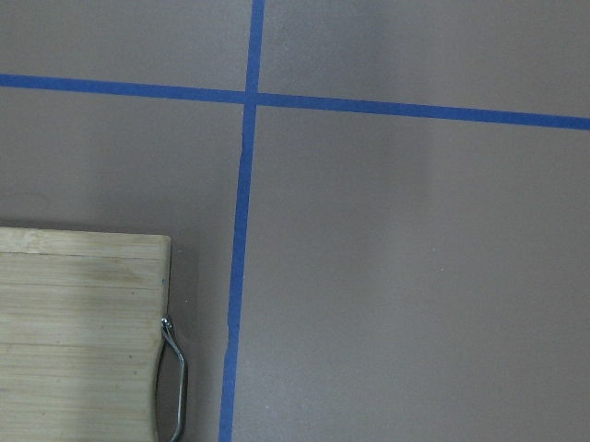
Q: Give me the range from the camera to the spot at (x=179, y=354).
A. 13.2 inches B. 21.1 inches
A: A
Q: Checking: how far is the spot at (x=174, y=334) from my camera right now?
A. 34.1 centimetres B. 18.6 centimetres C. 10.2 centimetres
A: A
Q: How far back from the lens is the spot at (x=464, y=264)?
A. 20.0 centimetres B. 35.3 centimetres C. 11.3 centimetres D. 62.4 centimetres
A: B
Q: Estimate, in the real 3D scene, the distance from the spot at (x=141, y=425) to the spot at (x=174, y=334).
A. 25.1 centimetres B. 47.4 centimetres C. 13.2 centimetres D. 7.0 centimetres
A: D
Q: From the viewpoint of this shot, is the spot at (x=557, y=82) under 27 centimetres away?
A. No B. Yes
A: A
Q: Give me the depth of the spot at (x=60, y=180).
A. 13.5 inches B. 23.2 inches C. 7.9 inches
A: A
